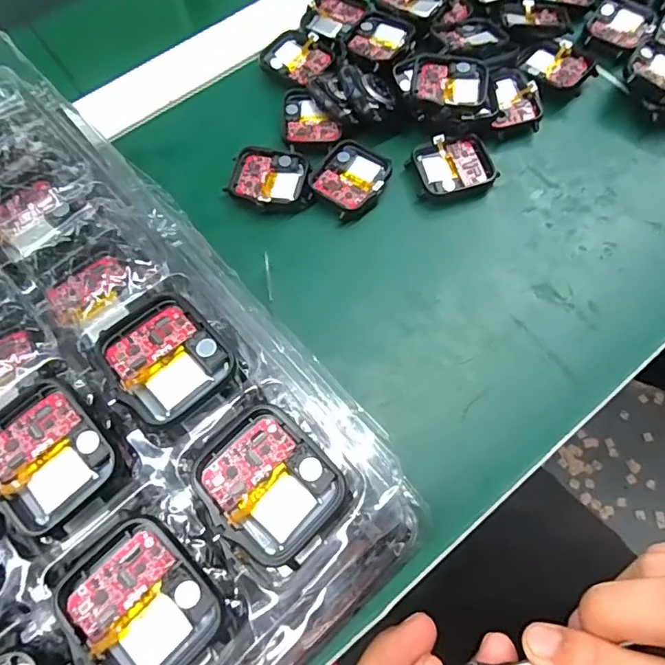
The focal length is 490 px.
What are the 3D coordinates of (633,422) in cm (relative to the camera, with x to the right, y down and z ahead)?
(59.2, 17.7, 95.3)

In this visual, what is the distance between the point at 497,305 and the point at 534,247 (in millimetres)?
42

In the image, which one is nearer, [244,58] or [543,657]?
[543,657]

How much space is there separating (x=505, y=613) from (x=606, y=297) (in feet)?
0.616

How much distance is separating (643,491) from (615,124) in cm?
83.5

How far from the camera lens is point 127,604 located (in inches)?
5.63

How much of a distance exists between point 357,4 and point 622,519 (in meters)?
0.944

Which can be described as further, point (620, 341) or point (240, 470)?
point (620, 341)

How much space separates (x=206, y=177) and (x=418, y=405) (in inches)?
7.06

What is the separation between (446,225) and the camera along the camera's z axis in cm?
28.0

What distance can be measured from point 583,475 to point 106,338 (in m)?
0.960

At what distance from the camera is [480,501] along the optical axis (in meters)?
0.230

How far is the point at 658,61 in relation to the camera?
0.296 metres

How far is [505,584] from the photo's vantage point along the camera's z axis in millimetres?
286

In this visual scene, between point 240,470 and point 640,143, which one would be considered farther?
point 640,143

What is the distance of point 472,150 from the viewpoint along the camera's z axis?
0.284m

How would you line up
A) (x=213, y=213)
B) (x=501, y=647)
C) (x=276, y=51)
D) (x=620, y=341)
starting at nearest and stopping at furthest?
(x=501, y=647)
(x=620, y=341)
(x=213, y=213)
(x=276, y=51)

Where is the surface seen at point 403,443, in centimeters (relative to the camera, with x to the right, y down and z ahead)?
(3.6, 5.5, 24.3)

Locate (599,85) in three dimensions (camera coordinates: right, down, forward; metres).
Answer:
(0.170, -0.157, 0.308)

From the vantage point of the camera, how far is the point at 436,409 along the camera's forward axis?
0.243 metres

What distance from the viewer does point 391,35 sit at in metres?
0.306

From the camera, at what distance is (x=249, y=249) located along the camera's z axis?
26.9 centimetres

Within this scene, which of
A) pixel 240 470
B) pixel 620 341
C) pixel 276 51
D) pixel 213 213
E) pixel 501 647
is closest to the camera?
pixel 240 470
